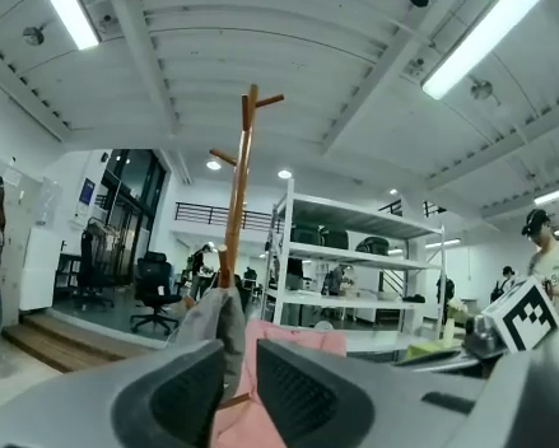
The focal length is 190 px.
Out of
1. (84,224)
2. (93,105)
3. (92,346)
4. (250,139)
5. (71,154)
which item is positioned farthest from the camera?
(84,224)

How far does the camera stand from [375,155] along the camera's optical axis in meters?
2.601

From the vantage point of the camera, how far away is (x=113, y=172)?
3.388 meters

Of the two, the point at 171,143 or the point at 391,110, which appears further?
the point at 171,143

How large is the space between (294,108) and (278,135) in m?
0.468

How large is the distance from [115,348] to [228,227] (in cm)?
200.1

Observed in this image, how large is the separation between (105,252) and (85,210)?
1.235m

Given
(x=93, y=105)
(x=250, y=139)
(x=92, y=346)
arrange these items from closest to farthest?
(x=250, y=139) → (x=92, y=346) → (x=93, y=105)

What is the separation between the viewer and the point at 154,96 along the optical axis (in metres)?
1.448

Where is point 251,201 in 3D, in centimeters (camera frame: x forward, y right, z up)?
(638.4, -91.8, 75.7)

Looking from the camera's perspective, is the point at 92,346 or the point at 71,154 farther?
the point at 71,154

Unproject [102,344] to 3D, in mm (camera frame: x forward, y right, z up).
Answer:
(1141, -1691, -1162)

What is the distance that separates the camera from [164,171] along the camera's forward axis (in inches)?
205.33

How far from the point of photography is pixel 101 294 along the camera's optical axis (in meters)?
2.410

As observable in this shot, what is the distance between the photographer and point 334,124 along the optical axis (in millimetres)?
2119

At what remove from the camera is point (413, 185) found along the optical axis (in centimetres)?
278.5

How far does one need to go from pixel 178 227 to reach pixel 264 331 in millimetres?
5399

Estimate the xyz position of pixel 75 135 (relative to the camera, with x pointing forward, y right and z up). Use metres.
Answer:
(1.731, -2.816, 1.439)

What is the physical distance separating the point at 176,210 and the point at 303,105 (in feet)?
16.923

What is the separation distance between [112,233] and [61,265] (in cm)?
165.2

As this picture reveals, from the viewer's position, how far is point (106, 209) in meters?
3.267

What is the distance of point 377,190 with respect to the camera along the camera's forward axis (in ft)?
19.991

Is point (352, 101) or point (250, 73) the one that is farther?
point (352, 101)
